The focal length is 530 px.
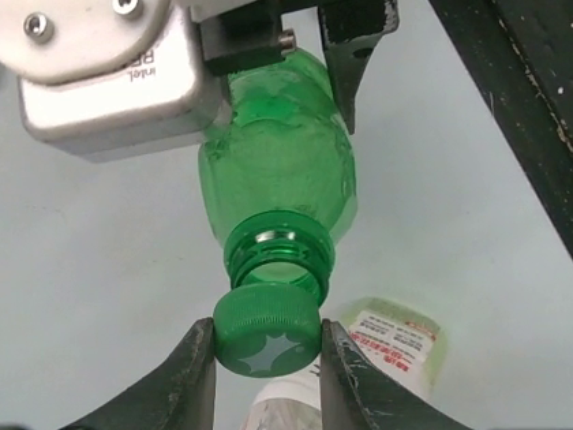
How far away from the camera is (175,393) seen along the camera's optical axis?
8.9 centimetres

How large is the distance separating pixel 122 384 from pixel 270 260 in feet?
1.495

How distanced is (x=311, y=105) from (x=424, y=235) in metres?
0.224

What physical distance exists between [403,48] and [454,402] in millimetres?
261

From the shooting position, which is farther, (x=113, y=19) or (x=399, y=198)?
(x=399, y=198)

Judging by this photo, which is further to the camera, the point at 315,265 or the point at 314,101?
the point at 314,101

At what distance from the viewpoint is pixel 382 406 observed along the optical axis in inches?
3.32

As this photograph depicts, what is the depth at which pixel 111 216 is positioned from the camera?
1.690ft

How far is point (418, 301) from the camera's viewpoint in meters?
0.398

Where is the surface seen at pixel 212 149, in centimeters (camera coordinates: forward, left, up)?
(19.2, 2.7, 2.3)

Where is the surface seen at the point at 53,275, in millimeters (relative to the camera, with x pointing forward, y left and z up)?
(563, 250, -65)

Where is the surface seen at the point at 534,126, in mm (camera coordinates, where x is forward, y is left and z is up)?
(362, -164, 58)

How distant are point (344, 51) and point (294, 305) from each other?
0.095m

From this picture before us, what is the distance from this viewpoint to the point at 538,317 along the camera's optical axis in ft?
1.199

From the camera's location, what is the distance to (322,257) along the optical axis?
16.4cm

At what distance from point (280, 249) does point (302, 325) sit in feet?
0.097

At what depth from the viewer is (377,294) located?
16.19 inches

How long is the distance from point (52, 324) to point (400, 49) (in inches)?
17.94

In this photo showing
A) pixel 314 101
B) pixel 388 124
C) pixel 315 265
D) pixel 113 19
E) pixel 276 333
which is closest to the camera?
pixel 113 19

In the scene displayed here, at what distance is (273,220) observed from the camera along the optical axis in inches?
6.36

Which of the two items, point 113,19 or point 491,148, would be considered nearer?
point 113,19

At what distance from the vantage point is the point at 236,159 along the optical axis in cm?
18.3

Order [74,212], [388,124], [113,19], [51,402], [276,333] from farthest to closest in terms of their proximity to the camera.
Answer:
[51,402] > [74,212] > [388,124] > [276,333] > [113,19]
